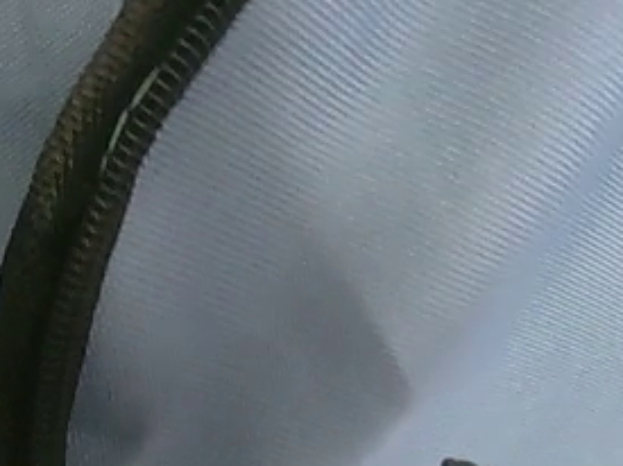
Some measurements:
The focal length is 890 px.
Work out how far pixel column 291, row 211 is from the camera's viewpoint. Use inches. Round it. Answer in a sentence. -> Its depth is about 5 inches.
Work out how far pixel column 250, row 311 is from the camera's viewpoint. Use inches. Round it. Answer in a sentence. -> Its depth is about 5 inches.
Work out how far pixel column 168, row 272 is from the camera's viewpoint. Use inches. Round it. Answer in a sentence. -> Its depth is about 5 inches.
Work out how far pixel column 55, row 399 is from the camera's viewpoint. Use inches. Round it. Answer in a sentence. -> Its depth is about 5 inches.
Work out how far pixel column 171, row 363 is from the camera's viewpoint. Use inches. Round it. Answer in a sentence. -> Its depth is about 5 inches.
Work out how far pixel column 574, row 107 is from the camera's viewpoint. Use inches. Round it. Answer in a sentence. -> Its depth is about 6 inches.
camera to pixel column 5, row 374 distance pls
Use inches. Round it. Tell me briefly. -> 5 inches from the camera.
